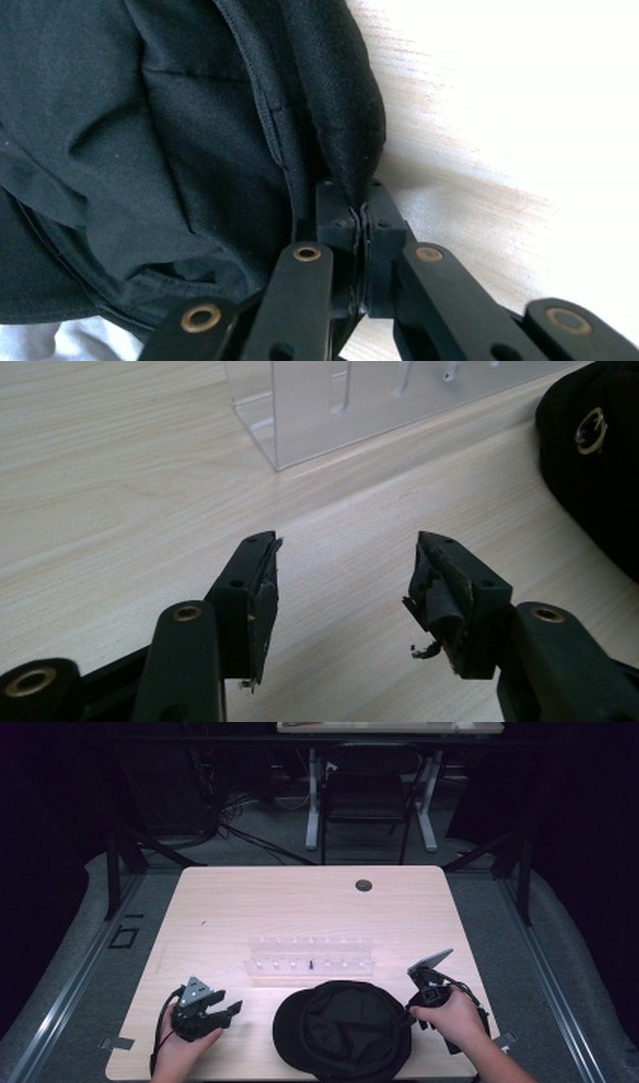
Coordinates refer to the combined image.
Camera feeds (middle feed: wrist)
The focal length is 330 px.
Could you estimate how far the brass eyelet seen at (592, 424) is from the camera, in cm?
approximately 18.6 centimetres

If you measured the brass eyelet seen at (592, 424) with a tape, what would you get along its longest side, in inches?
approximately 1.1 inches

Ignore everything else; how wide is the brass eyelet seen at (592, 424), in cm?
approximately 1.6 centimetres

